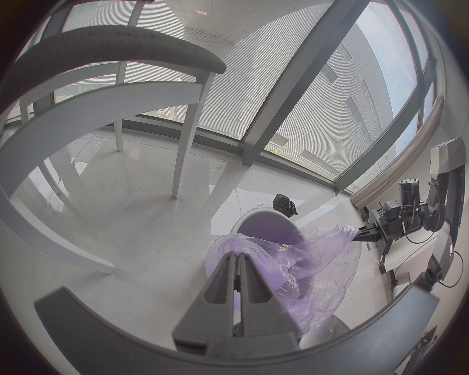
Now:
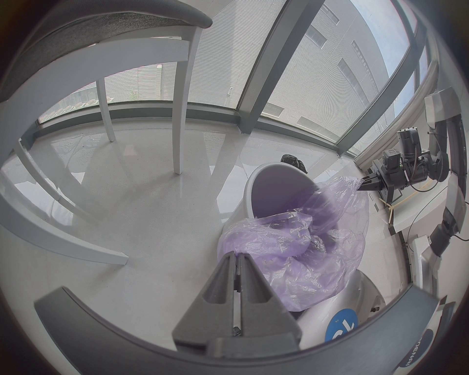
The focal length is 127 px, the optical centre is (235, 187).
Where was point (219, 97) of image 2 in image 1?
[228, 126]
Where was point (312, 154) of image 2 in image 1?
[308, 190]
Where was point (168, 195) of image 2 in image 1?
[163, 216]
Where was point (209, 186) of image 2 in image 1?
[202, 214]
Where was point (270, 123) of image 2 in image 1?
[271, 158]
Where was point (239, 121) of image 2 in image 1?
[242, 153]
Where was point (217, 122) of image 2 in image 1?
[221, 150]
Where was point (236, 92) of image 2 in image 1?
[243, 124]
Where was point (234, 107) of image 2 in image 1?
[240, 138]
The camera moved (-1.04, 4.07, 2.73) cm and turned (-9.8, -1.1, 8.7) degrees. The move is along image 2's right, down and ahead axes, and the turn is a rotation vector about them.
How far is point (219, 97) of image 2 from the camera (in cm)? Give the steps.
In image 1: (228, 126)
Lens distortion: too large to triangulate
Estimated depth ≈ 63.1 cm
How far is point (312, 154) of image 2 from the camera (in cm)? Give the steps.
In image 1: (308, 190)
Lens distortion: too large to triangulate
Estimated depth ≈ 90.7 cm
